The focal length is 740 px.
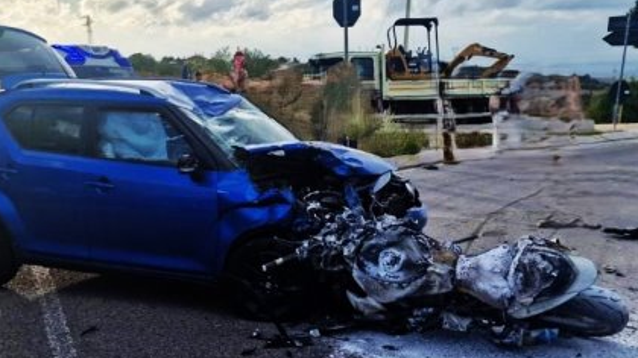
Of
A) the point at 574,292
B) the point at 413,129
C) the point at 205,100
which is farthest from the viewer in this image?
the point at 413,129

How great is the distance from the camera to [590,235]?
8726 mm

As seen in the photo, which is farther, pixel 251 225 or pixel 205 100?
pixel 205 100

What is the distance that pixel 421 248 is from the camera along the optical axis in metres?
5.28

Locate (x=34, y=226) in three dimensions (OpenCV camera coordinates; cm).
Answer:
(-236, 40, 607)

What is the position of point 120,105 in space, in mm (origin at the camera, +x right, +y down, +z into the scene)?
(-1587, -588, 5921)

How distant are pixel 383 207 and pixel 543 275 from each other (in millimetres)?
1559

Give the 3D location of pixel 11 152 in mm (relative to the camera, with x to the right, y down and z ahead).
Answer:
(-2571, -222, 6148)

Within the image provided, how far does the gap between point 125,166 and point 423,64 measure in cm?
2115

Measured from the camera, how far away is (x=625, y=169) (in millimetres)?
14950

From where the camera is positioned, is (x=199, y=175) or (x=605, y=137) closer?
(x=199, y=175)

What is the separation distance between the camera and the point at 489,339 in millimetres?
5115

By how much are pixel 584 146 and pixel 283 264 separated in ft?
56.5

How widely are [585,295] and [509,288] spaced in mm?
654

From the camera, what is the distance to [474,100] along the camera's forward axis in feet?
82.9

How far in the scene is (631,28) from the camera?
23.2 meters

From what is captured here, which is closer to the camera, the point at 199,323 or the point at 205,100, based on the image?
the point at 199,323

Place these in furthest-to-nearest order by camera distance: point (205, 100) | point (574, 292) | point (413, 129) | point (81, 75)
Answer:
point (413, 129) → point (81, 75) → point (205, 100) → point (574, 292)

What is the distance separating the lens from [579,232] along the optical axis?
8905 millimetres

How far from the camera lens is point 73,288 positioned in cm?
648

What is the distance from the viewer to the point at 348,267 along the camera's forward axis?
17.6 ft

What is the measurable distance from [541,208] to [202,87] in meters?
5.74

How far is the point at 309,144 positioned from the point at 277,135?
692 mm
